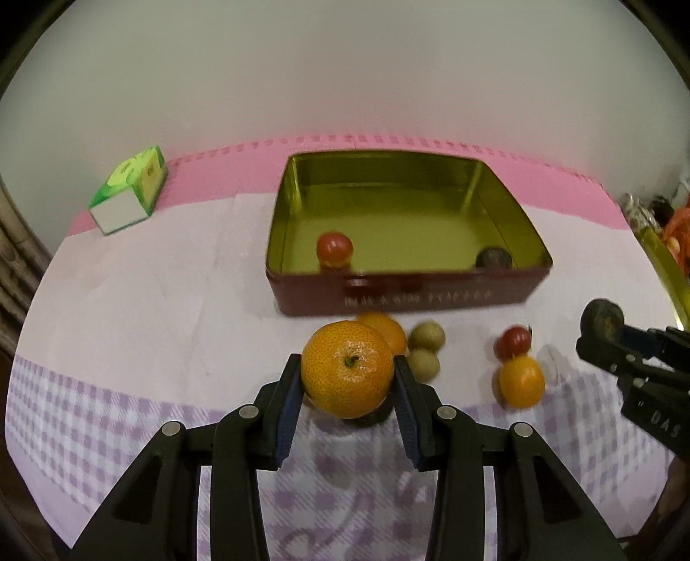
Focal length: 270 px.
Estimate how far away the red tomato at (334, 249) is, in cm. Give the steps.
True size ≈ 3.0 cm
Opposite edges: (316, 249), (352, 249)
Size in the image = 352 - 316 = 36 px
Depth = focal length × true size / size in the image = 270 × 3.0 / 36 = 22.5 cm
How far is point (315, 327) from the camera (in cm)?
20.3
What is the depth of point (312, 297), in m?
0.18
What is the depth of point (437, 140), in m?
0.39
